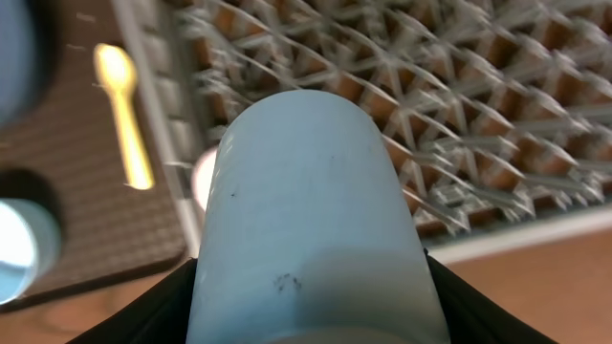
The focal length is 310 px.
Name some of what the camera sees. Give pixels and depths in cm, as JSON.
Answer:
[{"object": "cup", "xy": [311, 220], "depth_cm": 7.3}]

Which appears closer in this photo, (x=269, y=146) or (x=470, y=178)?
(x=269, y=146)

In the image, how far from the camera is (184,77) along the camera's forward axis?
30.6cm

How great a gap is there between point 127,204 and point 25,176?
129mm

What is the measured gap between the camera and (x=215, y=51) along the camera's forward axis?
0.330 metres

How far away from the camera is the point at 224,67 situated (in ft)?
1.083

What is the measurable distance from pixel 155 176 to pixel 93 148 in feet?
0.268

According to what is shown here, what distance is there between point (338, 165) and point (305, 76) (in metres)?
0.259

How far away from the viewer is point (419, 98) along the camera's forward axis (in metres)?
0.317

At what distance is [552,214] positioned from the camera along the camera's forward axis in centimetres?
31.6

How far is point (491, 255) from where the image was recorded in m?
0.343

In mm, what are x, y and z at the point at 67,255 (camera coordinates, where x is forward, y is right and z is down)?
(371, -284, 103)

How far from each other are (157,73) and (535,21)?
35.6 cm

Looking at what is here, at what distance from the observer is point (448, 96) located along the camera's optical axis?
31.4cm

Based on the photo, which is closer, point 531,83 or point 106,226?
point 531,83

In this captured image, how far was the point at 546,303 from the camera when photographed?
34.3 centimetres

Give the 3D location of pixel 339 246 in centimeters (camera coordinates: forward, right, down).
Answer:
(7.0, 0.8, 1.7)

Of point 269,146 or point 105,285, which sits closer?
point 269,146
